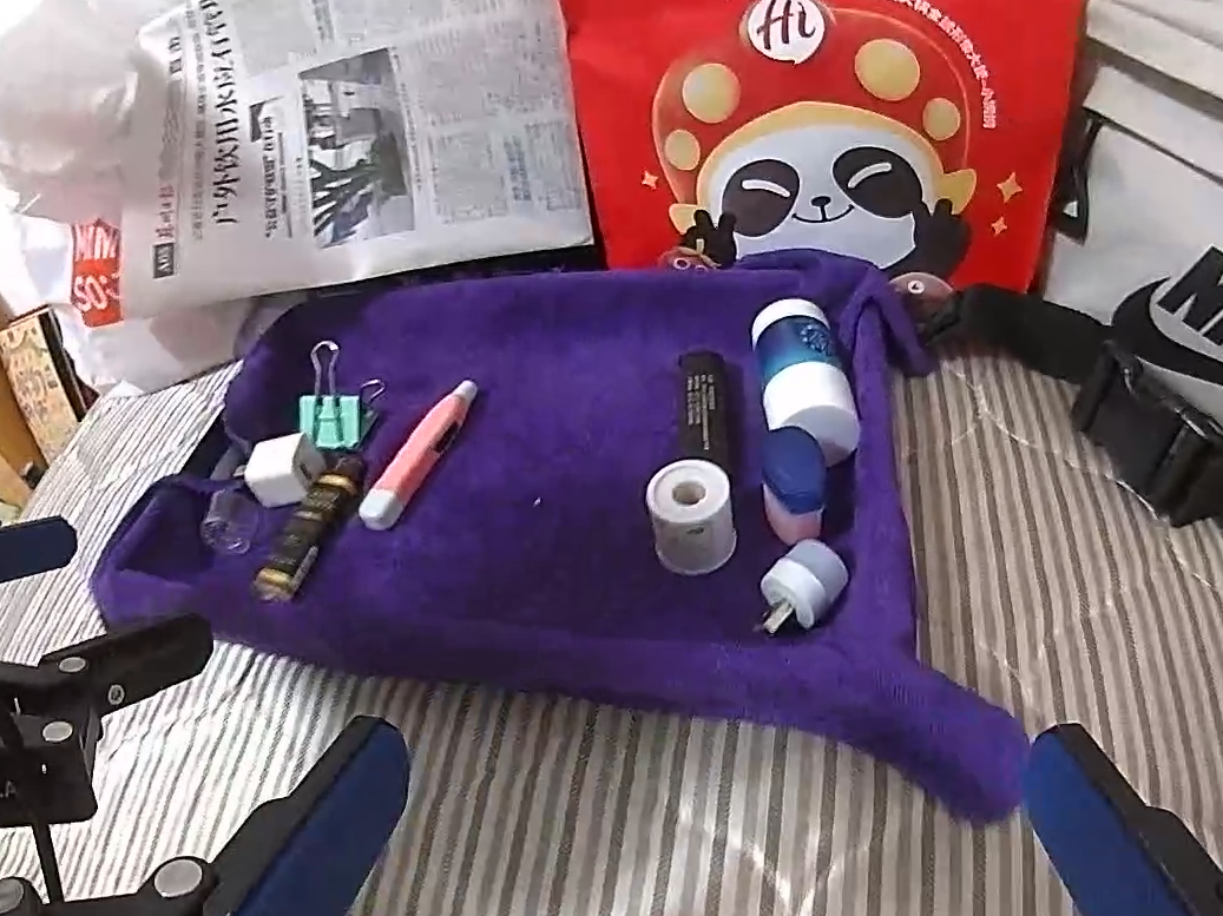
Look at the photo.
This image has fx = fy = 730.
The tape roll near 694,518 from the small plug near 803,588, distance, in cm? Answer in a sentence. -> Measured point to point, the tape roll near 694,518 and the small plug near 803,588 are 4.4 cm apart.
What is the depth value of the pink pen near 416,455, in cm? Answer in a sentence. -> The camera sees the pink pen near 416,455 at a depth of 30.4 cm.
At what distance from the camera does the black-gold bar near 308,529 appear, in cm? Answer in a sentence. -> The black-gold bar near 308,529 appears at a camera distance of 28.4 cm.
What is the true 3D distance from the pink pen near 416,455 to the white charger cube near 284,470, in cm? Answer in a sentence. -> The distance separating the pink pen near 416,455 and the white charger cube near 284,470 is roughly 6.6 cm.
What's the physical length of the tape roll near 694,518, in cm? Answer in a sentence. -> A ruler laid along the tape roll near 694,518 would read about 4.2 cm.
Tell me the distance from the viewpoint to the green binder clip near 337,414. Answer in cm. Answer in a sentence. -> From where the picture was taken, the green binder clip near 337,414 is about 32.2 cm away.
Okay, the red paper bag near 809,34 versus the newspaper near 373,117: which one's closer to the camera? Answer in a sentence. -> Between the red paper bag near 809,34 and the newspaper near 373,117, the lens is nearest to the red paper bag.
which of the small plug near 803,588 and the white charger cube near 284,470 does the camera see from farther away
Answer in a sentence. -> Comparing the white charger cube near 284,470 and the small plug near 803,588, the more distant object is the white charger cube.
